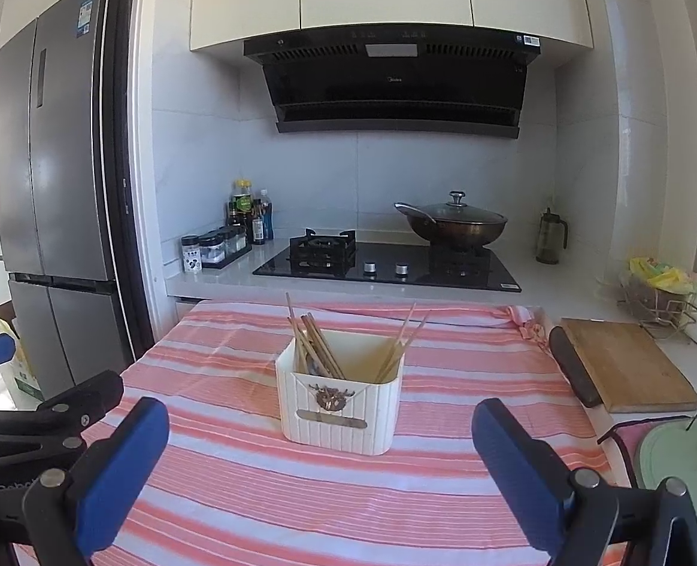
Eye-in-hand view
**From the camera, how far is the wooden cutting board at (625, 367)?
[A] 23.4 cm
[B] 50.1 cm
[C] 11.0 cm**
B

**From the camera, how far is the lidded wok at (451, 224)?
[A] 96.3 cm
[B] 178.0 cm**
A

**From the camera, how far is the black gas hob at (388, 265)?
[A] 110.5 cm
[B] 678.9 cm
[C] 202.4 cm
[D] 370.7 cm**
A

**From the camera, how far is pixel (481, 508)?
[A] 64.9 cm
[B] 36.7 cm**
B

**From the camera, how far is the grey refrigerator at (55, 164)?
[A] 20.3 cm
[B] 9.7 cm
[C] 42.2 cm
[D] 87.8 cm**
D

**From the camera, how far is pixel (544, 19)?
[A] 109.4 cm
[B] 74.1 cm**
B

